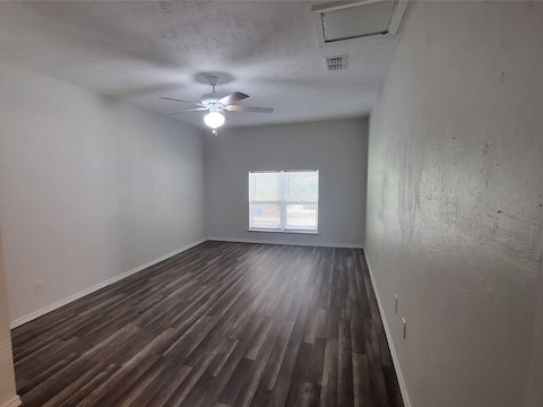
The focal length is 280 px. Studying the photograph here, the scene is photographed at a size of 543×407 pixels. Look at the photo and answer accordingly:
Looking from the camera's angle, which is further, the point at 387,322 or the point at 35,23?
the point at 387,322

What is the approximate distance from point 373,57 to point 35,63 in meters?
3.20

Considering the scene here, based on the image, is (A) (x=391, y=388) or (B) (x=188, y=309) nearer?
(A) (x=391, y=388)

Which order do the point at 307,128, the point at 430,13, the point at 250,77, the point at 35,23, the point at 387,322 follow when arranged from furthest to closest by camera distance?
the point at 307,128 > the point at 250,77 > the point at 387,322 > the point at 35,23 > the point at 430,13

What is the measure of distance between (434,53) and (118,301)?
3.60 m

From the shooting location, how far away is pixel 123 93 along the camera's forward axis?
11.4ft

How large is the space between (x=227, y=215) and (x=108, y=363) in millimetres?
4472

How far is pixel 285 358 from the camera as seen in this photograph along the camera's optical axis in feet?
7.19

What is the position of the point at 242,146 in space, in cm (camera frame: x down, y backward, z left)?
(-127, -618, 68)

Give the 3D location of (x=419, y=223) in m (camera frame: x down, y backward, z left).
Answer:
(0.11, -1.59, -0.78)

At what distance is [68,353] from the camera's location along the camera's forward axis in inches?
83.7

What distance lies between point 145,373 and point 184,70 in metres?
2.74

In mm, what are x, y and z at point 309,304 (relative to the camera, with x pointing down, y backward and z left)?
(1132, -3176, -402)

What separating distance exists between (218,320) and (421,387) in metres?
1.82

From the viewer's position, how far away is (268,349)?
2298mm

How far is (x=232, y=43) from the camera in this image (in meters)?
2.30

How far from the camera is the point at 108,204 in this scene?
3661 mm

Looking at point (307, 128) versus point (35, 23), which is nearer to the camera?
point (35, 23)

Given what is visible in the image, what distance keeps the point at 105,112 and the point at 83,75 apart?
0.79 m

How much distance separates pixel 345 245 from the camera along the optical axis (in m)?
5.92

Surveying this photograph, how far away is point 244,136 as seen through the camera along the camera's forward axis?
20.2 ft

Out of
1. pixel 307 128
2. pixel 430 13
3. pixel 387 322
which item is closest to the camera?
pixel 430 13

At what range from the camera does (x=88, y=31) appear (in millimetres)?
1977
